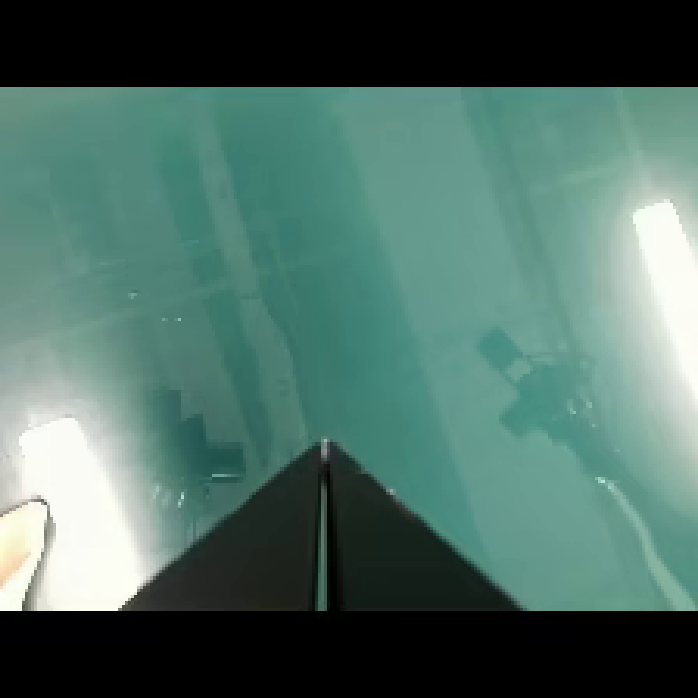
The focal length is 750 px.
Quick one: depth of point (x=35, y=151), in centimeters? Roughly is fine. Digits only. -> 44
depth of point (x=662, y=219)
(Unit: centimeters) Roughly is fine. Digits only. -> 48
Depth estimate for point (x=428, y=244), please. (Unit: centimeters) Roughly is fine. Digits only. -> 47
What's the 3D distance point (x=260, y=391) to point (x=562, y=425), in centimeters? Roughly is fine. Digits only. -> 19
Estimate, in the real 3D scene, the distance from point (x=596, y=493) to point (x=662, y=219). (Unit: centimeters) Roughly is fine. Digits only. -> 18
